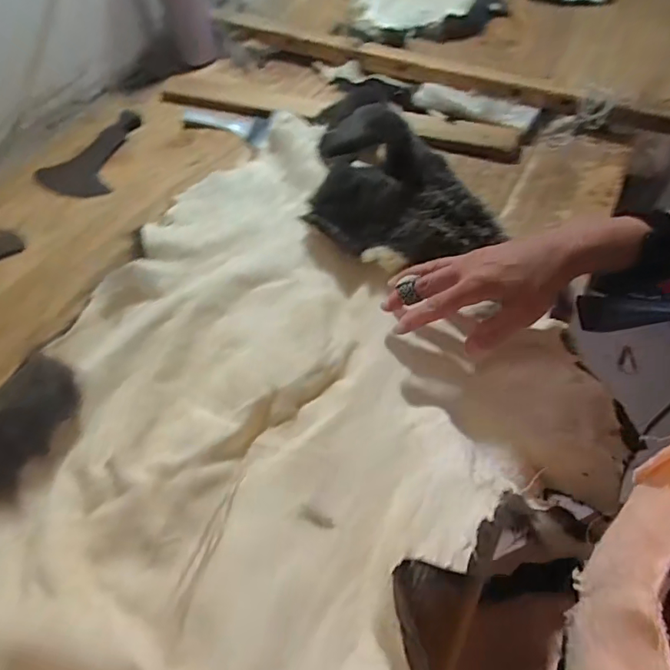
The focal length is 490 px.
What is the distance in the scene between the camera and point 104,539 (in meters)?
0.356

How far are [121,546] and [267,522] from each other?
0.104 meters

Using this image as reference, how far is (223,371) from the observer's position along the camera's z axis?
428mm

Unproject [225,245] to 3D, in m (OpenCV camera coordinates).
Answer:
(-0.113, -0.093, 0.512)

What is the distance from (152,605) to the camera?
0.332 meters

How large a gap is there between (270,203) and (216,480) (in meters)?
0.306

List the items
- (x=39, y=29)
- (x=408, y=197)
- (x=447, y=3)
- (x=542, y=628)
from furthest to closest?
(x=447, y=3), (x=39, y=29), (x=408, y=197), (x=542, y=628)

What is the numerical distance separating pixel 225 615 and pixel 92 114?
2.175 feet

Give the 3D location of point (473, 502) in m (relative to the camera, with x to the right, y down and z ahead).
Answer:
(0.087, 0.104, 0.309)

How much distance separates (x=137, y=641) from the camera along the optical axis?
0.318m

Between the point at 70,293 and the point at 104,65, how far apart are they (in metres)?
0.376

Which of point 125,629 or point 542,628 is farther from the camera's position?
point 542,628

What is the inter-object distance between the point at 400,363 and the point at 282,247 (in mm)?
176

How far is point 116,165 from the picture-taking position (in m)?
0.609

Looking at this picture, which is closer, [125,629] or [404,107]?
[125,629]

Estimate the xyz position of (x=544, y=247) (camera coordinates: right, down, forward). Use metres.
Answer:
(0.158, -0.066, 0.373)

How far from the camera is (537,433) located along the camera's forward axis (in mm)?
394

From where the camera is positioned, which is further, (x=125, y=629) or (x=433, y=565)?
(x=125, y=629)

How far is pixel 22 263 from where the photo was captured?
1.745ft

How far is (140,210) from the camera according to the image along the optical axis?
58.1cm

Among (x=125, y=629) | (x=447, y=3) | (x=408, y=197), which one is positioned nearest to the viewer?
(x=125, y=629)

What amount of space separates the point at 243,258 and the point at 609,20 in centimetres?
60.0

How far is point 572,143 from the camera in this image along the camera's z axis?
0.596 meters
